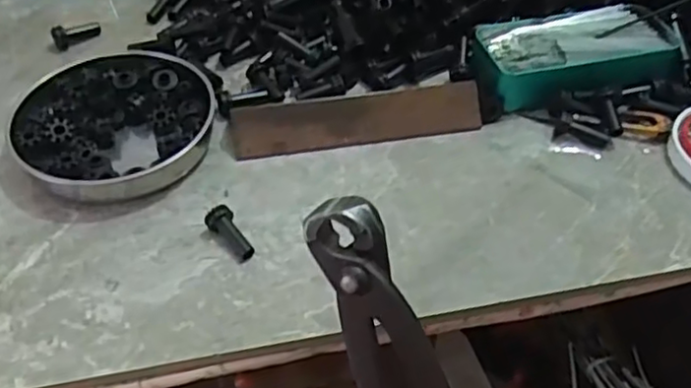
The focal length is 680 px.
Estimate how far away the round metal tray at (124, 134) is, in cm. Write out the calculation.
Opposite edges: (7, 125), (212, 125)
True size ≈ 14.7 cm
Size in pixels = 212 - 7 = 205 px
Depth = focal length × true size / size in pixels = 680 × 14.7 / 205 = 48.8 cm
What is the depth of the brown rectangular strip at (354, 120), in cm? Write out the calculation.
Opposite edges: (229, 134), (478, 104)
True size ≈ 18.0 cm
Size in pixels = √((478 - 229)² + (134 - 104)²) = 251 px
Depth = focal length × true size / size in pixels = 680 × 18.0 / 251 = 48.8 cm
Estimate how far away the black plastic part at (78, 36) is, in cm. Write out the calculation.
Opposite edges: (54, 41), (99, 23)
True size ≈ 4.1 cm
Size in pixels = √((99 - 54)² + (41 - 23)²) = 48 px
Depth = focal length × true size / size in pixels = 680 × 4.1 / 48 = 58.1 cm
